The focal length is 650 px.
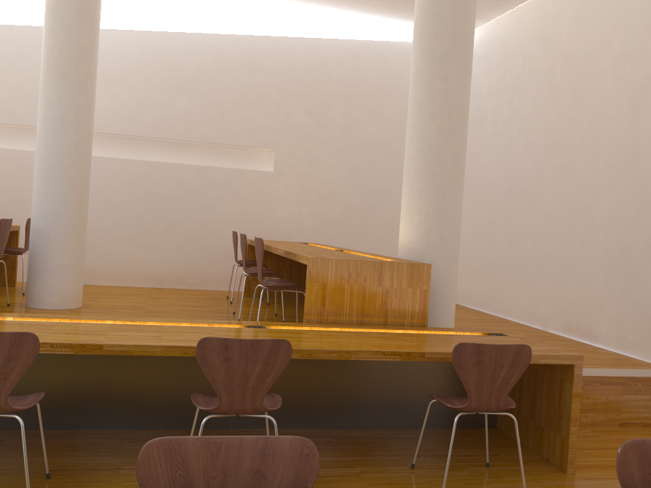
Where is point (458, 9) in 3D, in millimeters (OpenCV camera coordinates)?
(902, -1591, 4350)

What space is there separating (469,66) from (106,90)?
4174mm

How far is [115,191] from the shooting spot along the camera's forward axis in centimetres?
696

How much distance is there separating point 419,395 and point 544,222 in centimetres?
274

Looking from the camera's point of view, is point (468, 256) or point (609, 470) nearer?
point (609, 470)

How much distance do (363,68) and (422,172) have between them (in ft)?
11.6

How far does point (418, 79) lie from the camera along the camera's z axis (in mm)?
4434

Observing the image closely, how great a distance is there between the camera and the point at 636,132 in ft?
15.8

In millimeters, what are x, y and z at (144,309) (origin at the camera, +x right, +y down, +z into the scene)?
(-1516, 547, 5421)

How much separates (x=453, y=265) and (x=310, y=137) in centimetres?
345

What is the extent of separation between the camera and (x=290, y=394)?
12.1 ft

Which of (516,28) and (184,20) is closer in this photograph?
(516,28)

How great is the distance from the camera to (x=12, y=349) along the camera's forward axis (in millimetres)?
2406

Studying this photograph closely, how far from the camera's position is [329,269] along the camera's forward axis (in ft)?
12.4

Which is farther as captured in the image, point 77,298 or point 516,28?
point 516,28

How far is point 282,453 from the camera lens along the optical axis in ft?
4.68

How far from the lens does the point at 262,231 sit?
735 cm

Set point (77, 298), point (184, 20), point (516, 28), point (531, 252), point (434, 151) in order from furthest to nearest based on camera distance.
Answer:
point (184, 20) > point (516, 28) > point (531, 252) > point (77, 298) > point (434, 151)

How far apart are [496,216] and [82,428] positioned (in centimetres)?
475

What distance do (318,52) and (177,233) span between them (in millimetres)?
2623

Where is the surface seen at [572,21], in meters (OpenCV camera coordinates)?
(2.18, -1.96, 5.67)

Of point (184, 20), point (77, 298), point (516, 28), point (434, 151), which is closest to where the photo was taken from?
point (434, 151)

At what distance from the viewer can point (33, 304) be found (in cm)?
508
